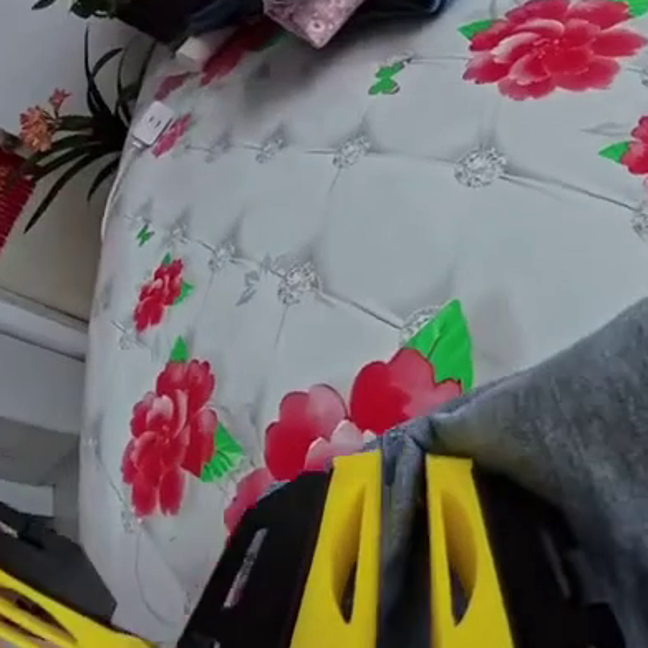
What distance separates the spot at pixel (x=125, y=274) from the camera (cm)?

About 49 centimetres.

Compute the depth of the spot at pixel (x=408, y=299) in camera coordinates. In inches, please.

About 9 inches.

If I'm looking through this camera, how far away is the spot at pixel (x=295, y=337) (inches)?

About 11 inches.

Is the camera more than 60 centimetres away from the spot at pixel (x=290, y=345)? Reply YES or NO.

NO.

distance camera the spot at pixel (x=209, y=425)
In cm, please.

About 29 centimetres.

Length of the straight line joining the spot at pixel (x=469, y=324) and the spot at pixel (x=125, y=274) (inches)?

About 16 inches.

